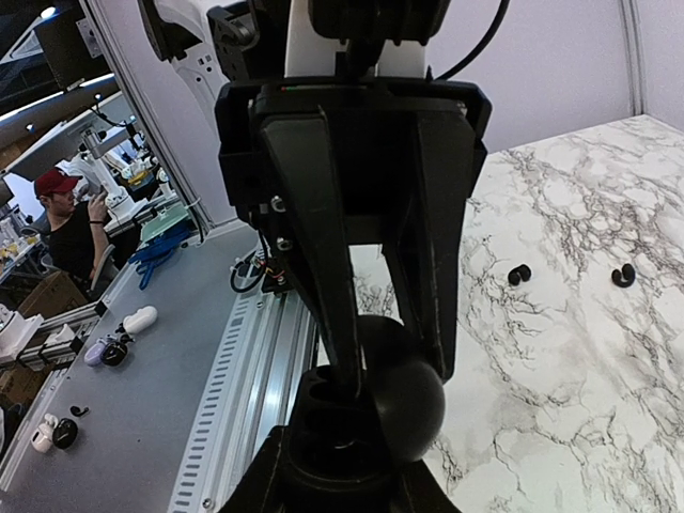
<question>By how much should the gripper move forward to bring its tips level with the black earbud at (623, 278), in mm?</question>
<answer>188 millimeters</answer>
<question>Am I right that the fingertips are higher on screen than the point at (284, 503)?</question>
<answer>Yes</answer>
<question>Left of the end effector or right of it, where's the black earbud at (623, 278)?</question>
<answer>Right</answer>
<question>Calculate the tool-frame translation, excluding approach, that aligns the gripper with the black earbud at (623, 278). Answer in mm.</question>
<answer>292 millimeters right, then 62 millimeters down</answer>
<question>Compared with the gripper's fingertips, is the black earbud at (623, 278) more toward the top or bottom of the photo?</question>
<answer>Top</answer>
